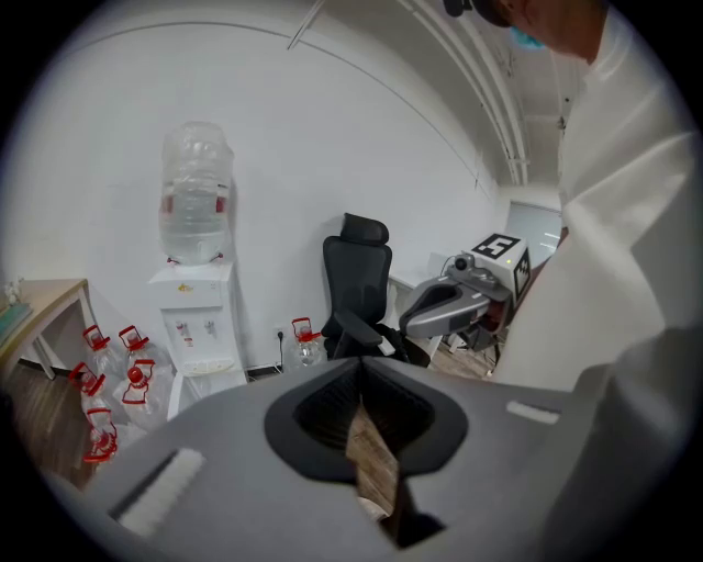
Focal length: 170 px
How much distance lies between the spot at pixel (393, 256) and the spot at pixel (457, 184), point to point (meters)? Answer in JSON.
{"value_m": 1.21}
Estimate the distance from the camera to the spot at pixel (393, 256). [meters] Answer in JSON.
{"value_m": 1.29}
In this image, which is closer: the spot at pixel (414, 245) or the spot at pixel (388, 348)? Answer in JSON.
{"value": "spot at pixel (388, 348)"}
